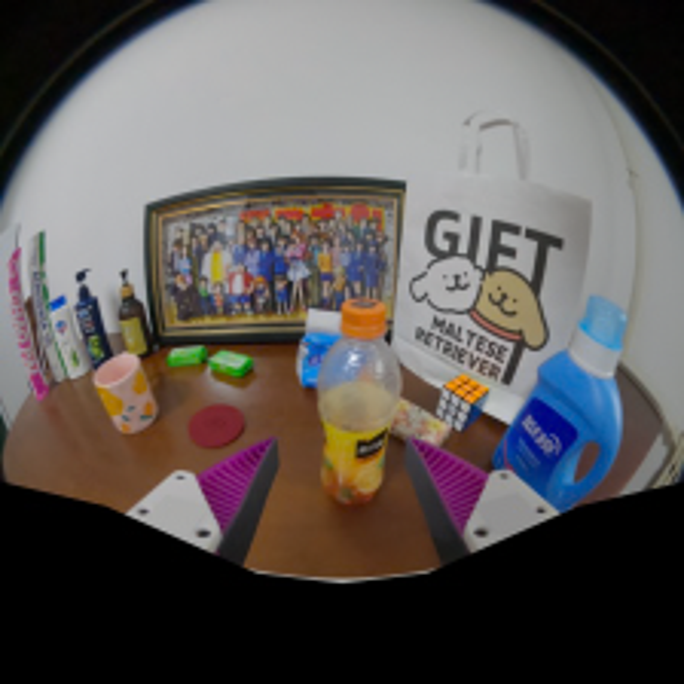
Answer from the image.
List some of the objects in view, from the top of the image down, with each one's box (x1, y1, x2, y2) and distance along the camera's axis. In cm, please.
1. white tote bag: [394, 113, 592, 421]; 32.1 cm
2. framed group photo: [147, 177, 406, 345]; 51.9 cm
3. amber pump bottle: [119, 269, 153, 357]; 44.8 cm
4. orange juice bottle: [318, 299, 403, 504]; 18.1 cm
5. green small packet: [168, 345, 208, 366]; 48.9 cm
6. green small packet: [208, 351, 253, 376]; 46.2 cm
7. floral cup: [95, 351, 159, 434]; 27.5 cm
8. rubik's cube: [437, 373, 489, 431]; 33.4 cm
9. red round coaster: [189, 403, 244, 449]; 34.3 cm

